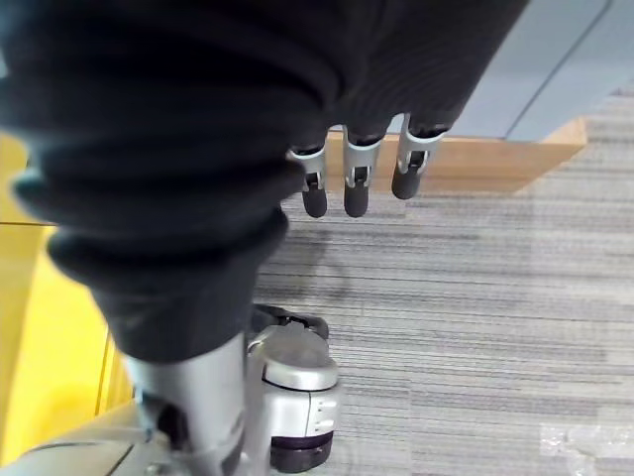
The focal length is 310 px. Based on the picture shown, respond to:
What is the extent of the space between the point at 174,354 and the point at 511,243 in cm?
66.5

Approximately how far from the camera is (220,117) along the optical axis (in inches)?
2.16

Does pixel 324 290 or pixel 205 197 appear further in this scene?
pixel 324 290

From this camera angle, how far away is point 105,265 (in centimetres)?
6.0

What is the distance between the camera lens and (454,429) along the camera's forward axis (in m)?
0.546

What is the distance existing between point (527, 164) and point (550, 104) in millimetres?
159

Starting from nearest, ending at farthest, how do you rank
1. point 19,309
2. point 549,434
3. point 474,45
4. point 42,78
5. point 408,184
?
point 42,78, point 474,45, point 408,184, point 19,309, point 549,434

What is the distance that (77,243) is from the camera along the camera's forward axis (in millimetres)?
60

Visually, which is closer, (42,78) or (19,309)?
(42,78)

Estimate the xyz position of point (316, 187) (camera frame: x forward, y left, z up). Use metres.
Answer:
(0.193, -0.008, 0.040)

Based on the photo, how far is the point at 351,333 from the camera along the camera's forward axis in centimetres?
58.5

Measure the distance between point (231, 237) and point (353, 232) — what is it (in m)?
0.561

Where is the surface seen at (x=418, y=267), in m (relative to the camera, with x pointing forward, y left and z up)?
(0.595, -0.220, -0.027)

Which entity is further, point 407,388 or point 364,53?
point 407,388

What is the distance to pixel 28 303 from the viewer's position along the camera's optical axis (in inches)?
16.27

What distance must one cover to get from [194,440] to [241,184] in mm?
85

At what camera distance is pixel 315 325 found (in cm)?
56.6

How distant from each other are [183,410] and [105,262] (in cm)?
5.0

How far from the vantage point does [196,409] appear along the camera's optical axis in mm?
88

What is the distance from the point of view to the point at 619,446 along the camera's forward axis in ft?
1.702

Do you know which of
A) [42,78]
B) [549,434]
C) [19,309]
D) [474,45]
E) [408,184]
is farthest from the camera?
[549,434]

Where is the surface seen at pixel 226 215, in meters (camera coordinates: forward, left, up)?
(0.062, 0.015, 0.007)

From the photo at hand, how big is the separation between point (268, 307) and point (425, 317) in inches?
11.61
